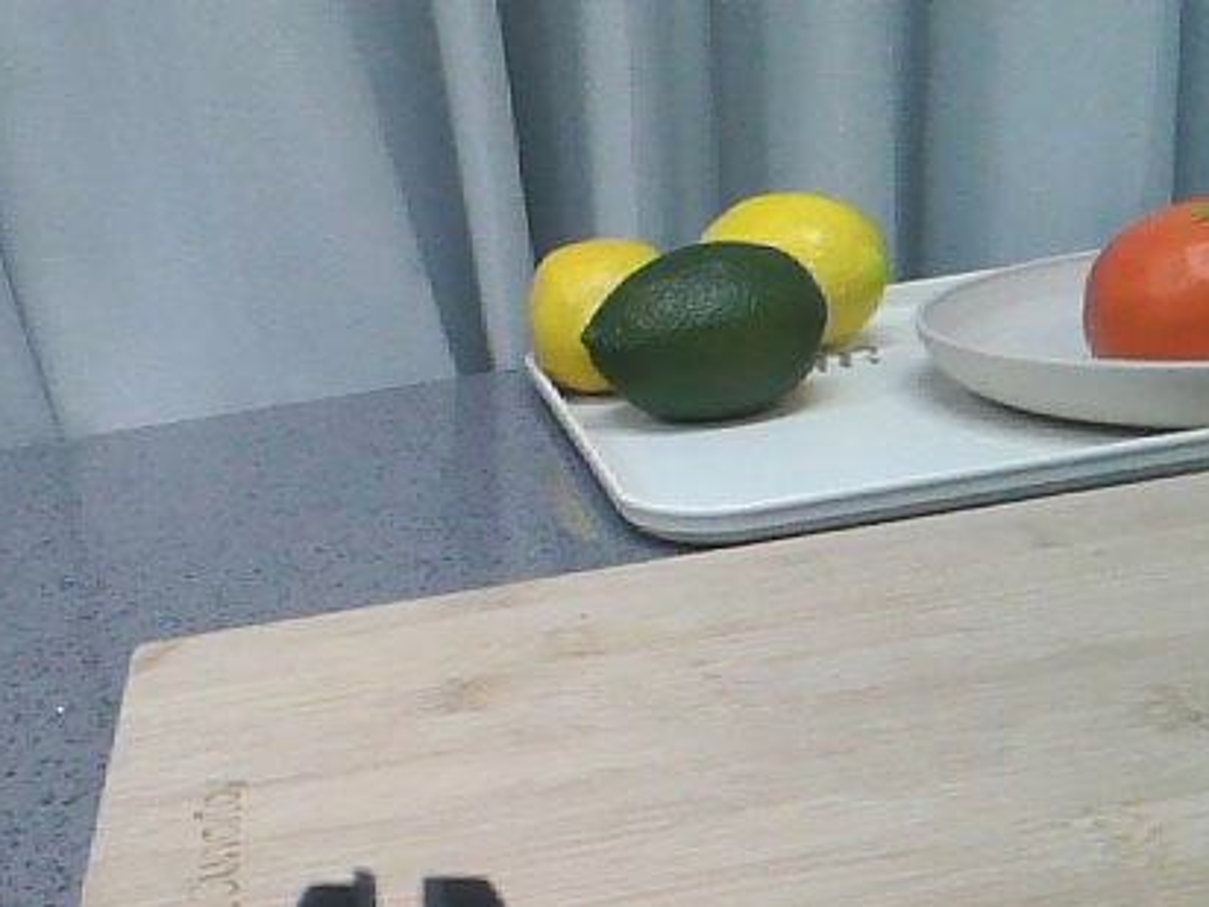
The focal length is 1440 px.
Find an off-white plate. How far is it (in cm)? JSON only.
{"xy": [1028, 330], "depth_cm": 58.1}
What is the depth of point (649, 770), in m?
0.28
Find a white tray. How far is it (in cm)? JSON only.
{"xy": [878, 438], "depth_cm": 50.0}
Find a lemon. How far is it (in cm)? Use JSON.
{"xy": [814, 227], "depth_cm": 58.7}
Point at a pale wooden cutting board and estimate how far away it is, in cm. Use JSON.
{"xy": [917, 835], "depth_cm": 24.9}
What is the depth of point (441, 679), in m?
0.33
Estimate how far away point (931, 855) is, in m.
0.24
